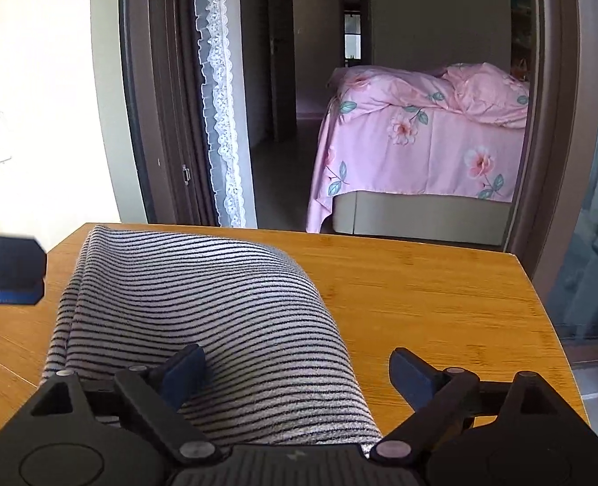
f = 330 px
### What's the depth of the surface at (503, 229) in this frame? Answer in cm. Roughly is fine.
117 cm.

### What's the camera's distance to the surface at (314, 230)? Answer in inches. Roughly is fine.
50 in.

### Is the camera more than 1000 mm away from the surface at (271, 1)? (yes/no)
Yes.

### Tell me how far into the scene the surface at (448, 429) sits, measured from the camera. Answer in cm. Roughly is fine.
6 cm.

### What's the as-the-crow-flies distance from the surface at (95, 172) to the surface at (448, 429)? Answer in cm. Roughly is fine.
63 cm.

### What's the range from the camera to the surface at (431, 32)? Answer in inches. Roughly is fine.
99 in.

